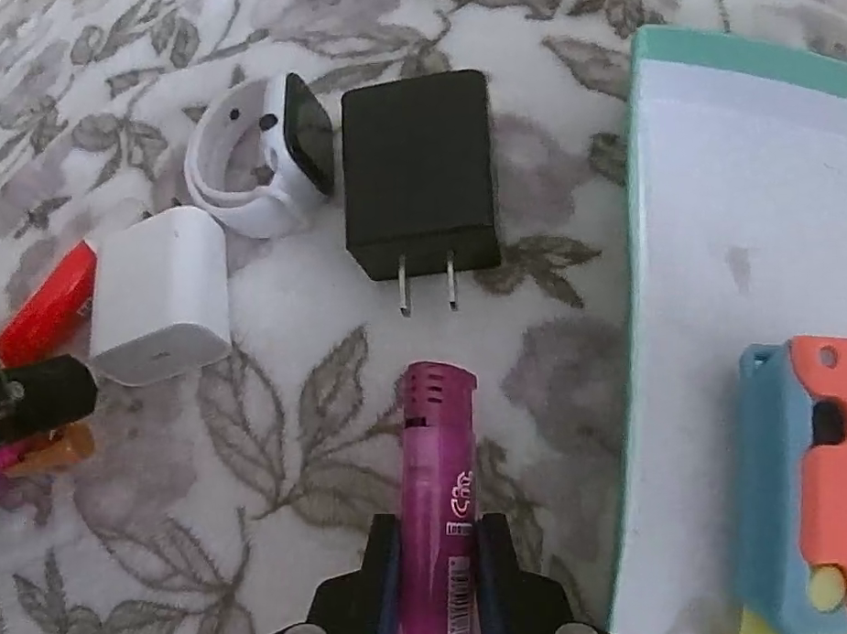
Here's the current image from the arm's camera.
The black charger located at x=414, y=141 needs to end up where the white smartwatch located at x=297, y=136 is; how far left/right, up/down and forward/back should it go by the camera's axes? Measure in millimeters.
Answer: left by 35 mm, up by 9 mm, forward by 12 mm
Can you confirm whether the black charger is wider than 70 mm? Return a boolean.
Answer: false
